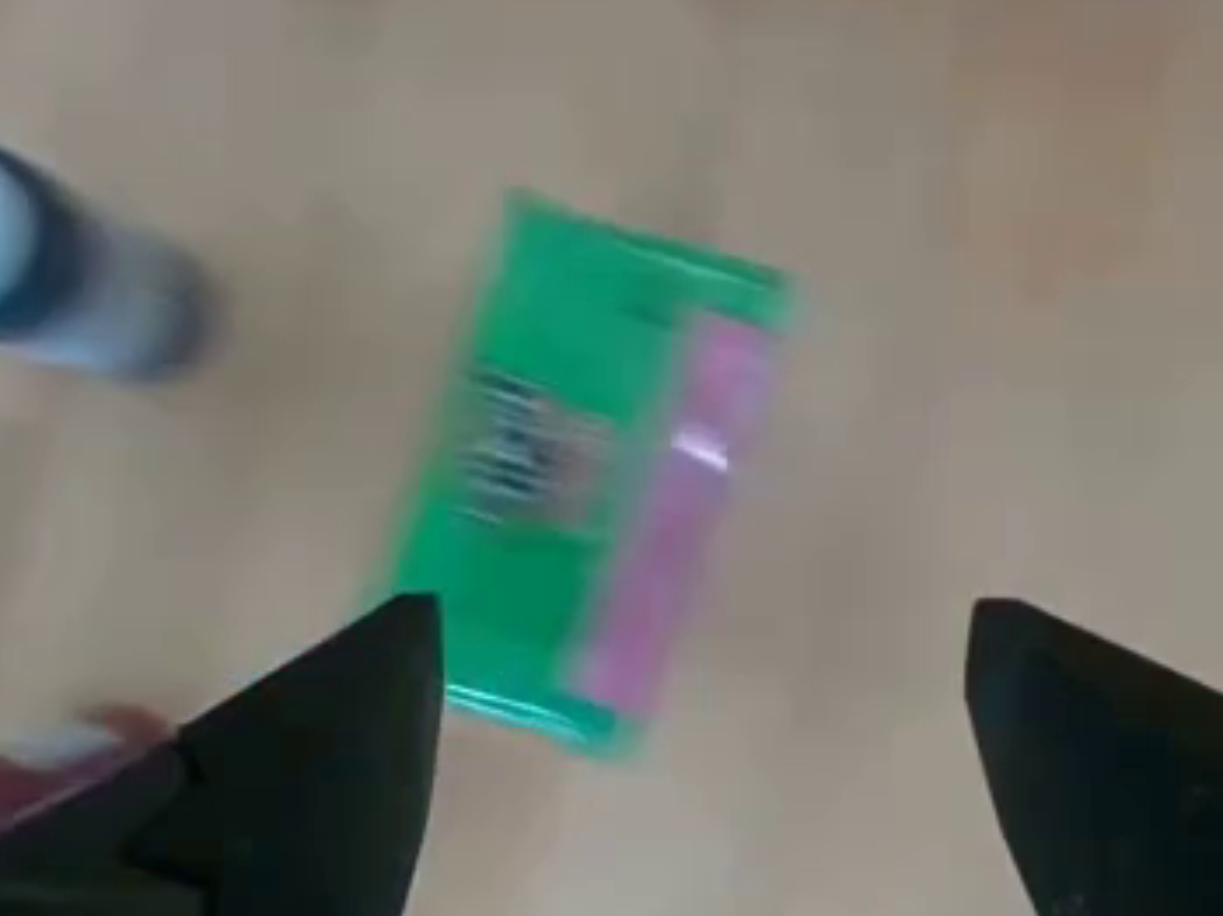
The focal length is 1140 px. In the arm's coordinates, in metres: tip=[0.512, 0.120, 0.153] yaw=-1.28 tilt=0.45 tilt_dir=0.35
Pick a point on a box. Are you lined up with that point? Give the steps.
Box: pixel (599, 480)
Going straight down, the gripper lands at: (700, 623)
Error right in the picture ≈ -0.012 m
Error up in the picture ≈ 0.018 m
Picture right, in the arm's axes = (cos(yaw), sin(yaw)) = (cos(-1.28), sin(-1.28)) = (0.287, -0.958)
Picture up, in the arm's axes = (-sin(yaw), cos(yaw)) = (0.958, 0.287)
Move = error right × picture right + error up × picture up = -0.012 × (0.287, -0.958) + 0.018 × (0.958, 0.287) = (0.014, 0.017) m
Goal = tip + move = (0.512, 0.120) + (0.014, 0.017) = (0.526, 0.137) m
Distance to move = √(0.014² + 0.017²) = 0.022 m
Lined up (within 0.02 m)? 0.022 ≥ 0.02, so no
